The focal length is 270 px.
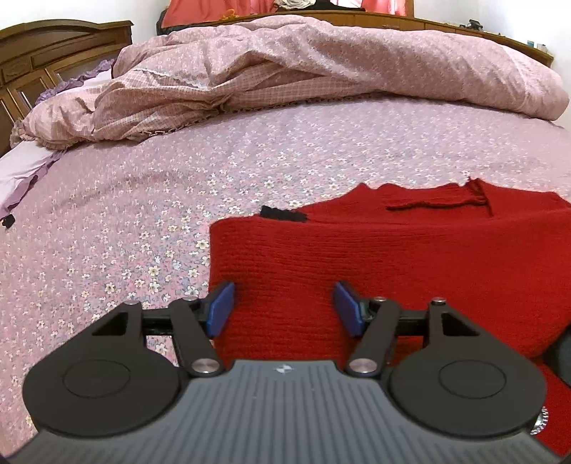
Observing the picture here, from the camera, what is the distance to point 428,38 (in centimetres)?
43.4

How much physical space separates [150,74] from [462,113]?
0.660 meters

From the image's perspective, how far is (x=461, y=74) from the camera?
0.422m

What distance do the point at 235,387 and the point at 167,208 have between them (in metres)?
0.255

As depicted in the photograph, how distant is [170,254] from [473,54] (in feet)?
2.443

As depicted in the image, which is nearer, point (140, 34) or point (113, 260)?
point (113, 260)

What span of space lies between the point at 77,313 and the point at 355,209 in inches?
10.43

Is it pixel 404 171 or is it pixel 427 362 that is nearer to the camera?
pixel 427 362

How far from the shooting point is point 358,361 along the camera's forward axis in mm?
62

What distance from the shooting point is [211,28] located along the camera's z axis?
770 mm

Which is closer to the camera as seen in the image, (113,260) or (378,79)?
(113,260)

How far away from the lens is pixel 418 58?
1.374ft

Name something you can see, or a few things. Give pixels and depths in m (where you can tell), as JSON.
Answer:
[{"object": "red knitted garment", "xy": [375, 250], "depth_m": 0.163}, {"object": "bunched pink duvet", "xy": [286, 68], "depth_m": 0.440}, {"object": "pink floral bedsheet", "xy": [143, 200], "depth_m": 0.291}, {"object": "wooden headboard", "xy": [43, 46]}]

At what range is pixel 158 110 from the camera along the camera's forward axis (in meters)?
0.457

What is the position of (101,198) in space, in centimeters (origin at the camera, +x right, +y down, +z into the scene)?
(-26.3, -3.9, 31.1)

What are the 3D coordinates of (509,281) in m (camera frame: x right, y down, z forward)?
(0.168, 0.042, 0.145)

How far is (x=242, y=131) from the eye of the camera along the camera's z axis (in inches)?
16.32

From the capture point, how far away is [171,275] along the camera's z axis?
20.0cm
